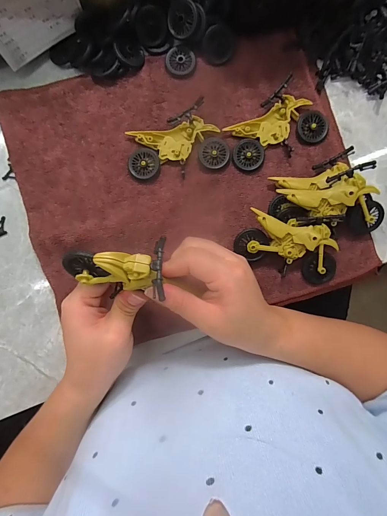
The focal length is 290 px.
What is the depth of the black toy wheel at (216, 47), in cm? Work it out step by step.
Edge pixels: (218, 23), (218, 66)
Physical size ~ 5.0 cm
Apparent size = 66 - 23 = 43 px
Depth = focal length * physical size / apparent size = 290 * 5.0 / 43 = 33.7 cm
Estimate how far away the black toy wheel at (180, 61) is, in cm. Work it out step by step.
Edge pixels: (180, 44), (180, 78)
Physical size ~ 4.1 cm
Apparent size = 78 - 44 = 34 px
Depth = focal length * physical size / apparent size = 290 * 4.1 / 34 = 35.0 cm
